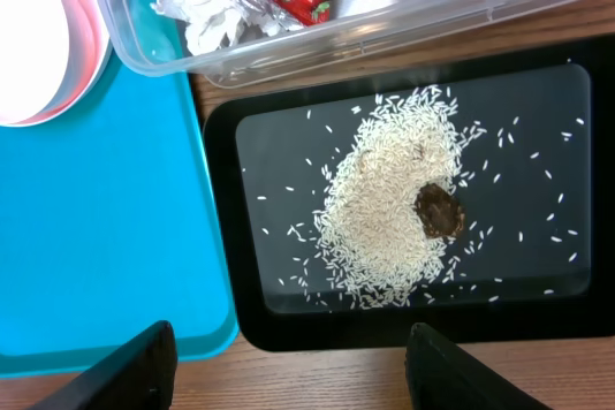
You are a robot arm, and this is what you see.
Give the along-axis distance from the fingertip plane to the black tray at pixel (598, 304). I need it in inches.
Still 5.5 inches.
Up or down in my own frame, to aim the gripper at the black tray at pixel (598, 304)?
Shift down.
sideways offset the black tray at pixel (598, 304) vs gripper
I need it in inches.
Probably 8.6 inches to the right.
